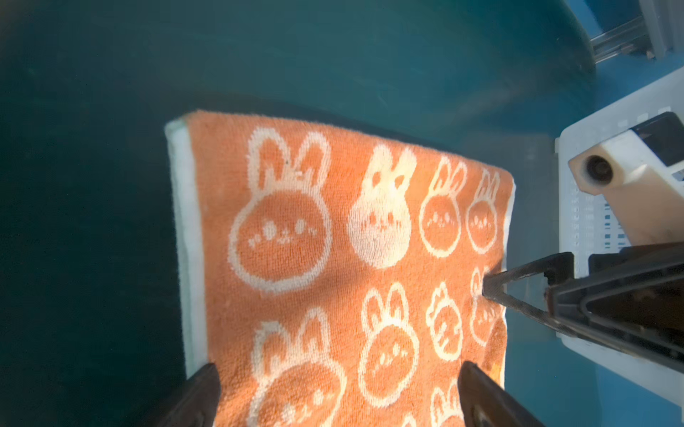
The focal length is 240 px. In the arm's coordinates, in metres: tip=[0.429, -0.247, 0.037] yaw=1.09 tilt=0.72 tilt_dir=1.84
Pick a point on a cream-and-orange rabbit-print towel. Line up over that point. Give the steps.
Cream-and-orange rabbit-print towel: at (355, 230)
Where the gripper would land: (311, 338)
Gap right in the image ~ 0.026 m
Gap up in the image ~ 0.047 m
Image right, in the arm's axes = (cos(yaw), sin(yaw)) = (cos(1.09), sin(1.09)) = (0.462, 0.887)
Image up, in the arm's axes = (-sin(yaw), cos(yaw)) = (-0.887, 0.462)
Move = gap right * image right + gap up * image up = 0.026 * (0.462, 0.887) + 0.047 * (-0.887, 0.462) = (-0.030, 0.045) m
Goal = tip + move = (0.429, -0.247) + (-0.030, 0.045) = (0.399, -0.202) m
Length of the move = sqrt((-0.030)**2 + 0.045**2) = 0.054 m
Lined up before moving (within 0.02 m)? 0.054 >= 0.02, so no
